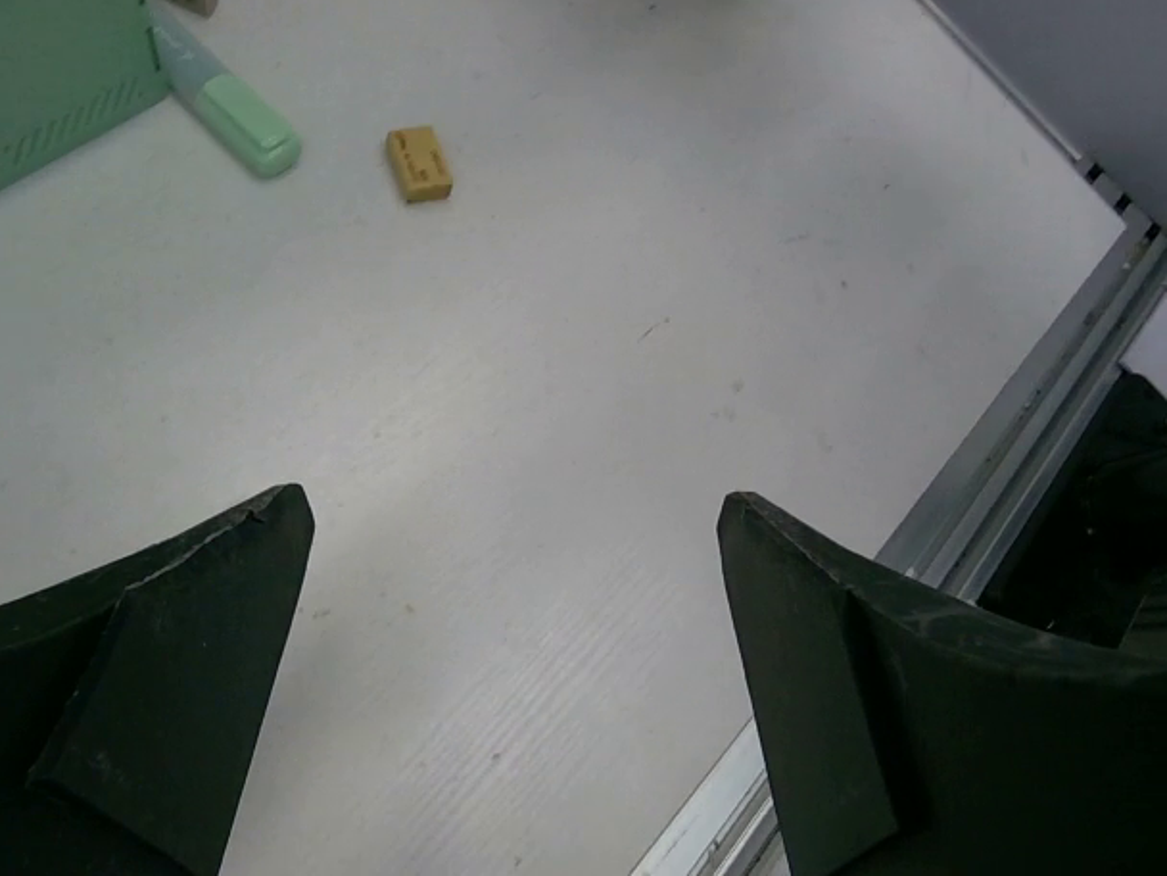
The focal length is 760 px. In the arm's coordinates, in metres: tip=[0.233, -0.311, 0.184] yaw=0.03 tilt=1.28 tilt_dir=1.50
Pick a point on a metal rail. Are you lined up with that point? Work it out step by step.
Metal rail: pixel (1014, 473)
Where the gripper would land if lowered straight down: (395, 611)
Gap right in the image ≈ 0.329 m
Gap up in the image ≈ 0.088 m
Image right, in the arm's axes = (cos(yaw), sin(yaw)) = (cos(0.03), sin(0.03)) = (1.000, 0.030)
Image up, in the arm's axes = (-sin(yaw), cos(yaw)) = (-0.030, 1.000)
Move = gap right × image right + gap up × image up = 0.329 × (1.000, 0.030) + 0.088 × (-0.030, 1.000) = (0.326, 0.098) m
Target = tip + move = (0.233, -0.311) + (0.326, 0.098) = (0.559, -0.213) m
Length of the move = √(0.326² + 0.098²) = 0.340 m
Lined up (within 0.02 m)? 0.340 ≥ 0.02, so no
